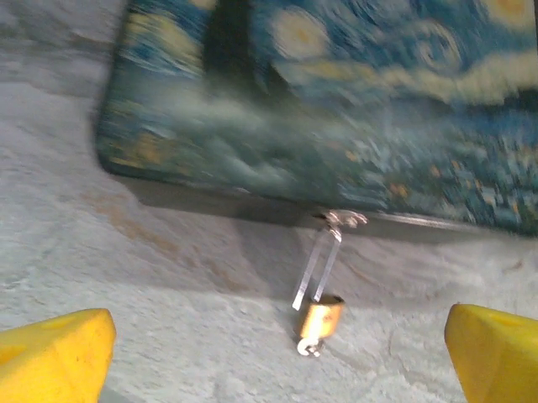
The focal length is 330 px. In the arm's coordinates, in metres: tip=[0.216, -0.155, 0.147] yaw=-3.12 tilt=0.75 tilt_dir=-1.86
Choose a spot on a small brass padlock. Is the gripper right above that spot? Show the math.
Small brass padlock: at (322, 318)
Spot straight below the gripper: (218, 300)
Offset right in the image ≈ 0.064 m
Offset up in the image ≈ -0.010 m
Image right, in the arm's axes = (cos(yaw), sin(yaw)) = (cos(-3.12), sin(-3.12)) = (-1.000, -0.022)
Image up, in the arm's axes = (-sin(yaw), cos(yaw)) = (0.022, -1.000)
Move = offset right × image right + offset up × image up = 0.064 × (-1.000, -0.022) + (-0.010) × (0.022, -1.000) = (-0.064, 0.009) m
New position = tip + move = (0.216, -0.155) + (-0.064, 0.009) = (0.152, -0.146) m
Distance to move = √((-0.064)² + 0.009²) = 0.065 m
Lined up (within 0.02 m)? 0.065 ≥ 0.02, so no
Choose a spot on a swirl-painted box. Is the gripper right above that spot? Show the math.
Swirl-painted box: at (378, 108)
Spot straight below the gripper: (218, 300)
Offset right in the image ≈ 0.070 m
Offset up in the image ≈ 0.102 m
Image right, in the arm's axes = (cos(yaw), sin(yaw)) = (cos(-3.12), sin(-3.12)) = (-1.000, -0.022)
Image up, in the arm's axes = (-sin(yaw), cos(yaw)) = (0.022, -1.000)
Move = offset right × image right + offset up × image up = 0.070 × (-1.000, -0.022) + 0.102 × (0.022, -1.000) = (-0.068, -0.104) m
New position = tip + move = (0.216, -0.155) + (-0.068, -0.104) = (0.148, -0.259) m
Distance to move = √((-0.068)² + (-0.104)²) = 0.124 m
Lined up (within 0.02 m)? 0.124 ≥ 0.02, so no
